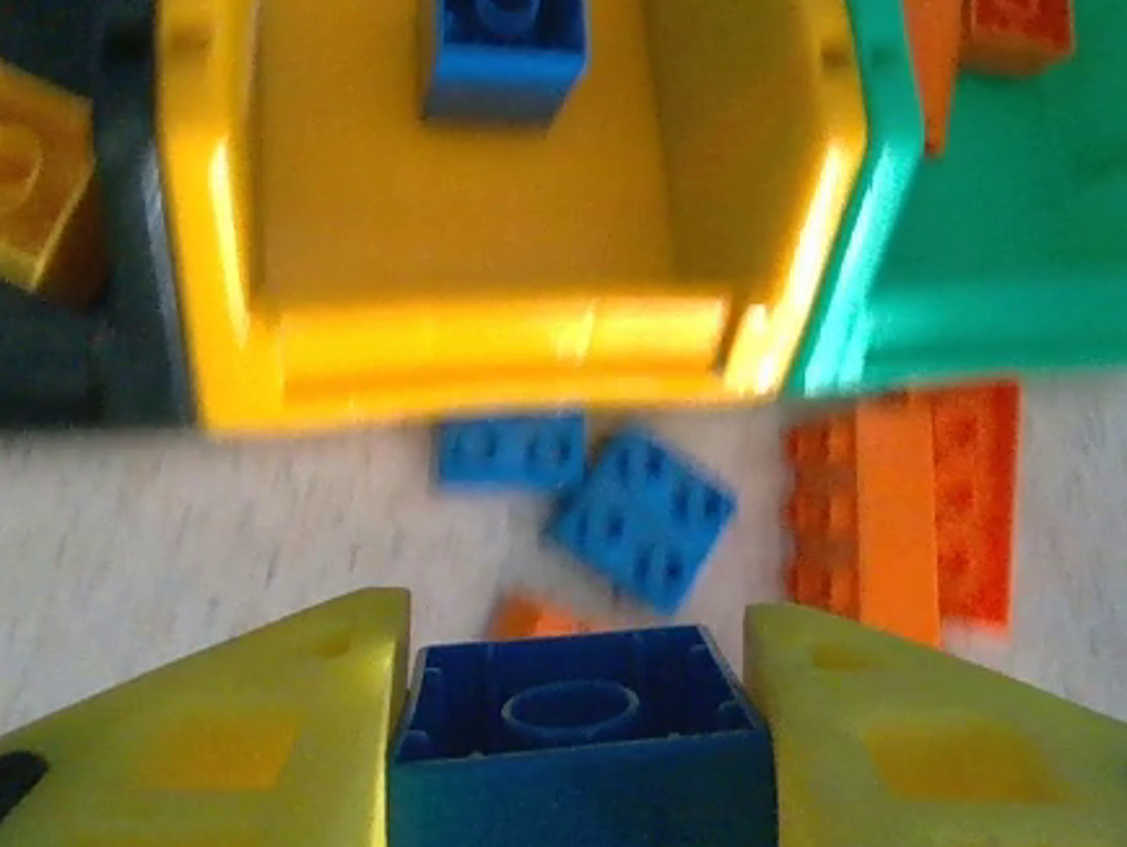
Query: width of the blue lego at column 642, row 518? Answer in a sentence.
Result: Edge to edge, the blue lego at column 642, row 518 spans 31 mm.
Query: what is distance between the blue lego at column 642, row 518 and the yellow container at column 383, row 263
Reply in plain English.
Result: Straight-line distance, the blue lego at column 642, row 518 to the yellow container at column 383, row 263: 82 mm.
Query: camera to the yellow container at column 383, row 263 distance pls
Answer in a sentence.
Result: The distance from the camera to the yellow container at column 383, row 263 is 233 mm.
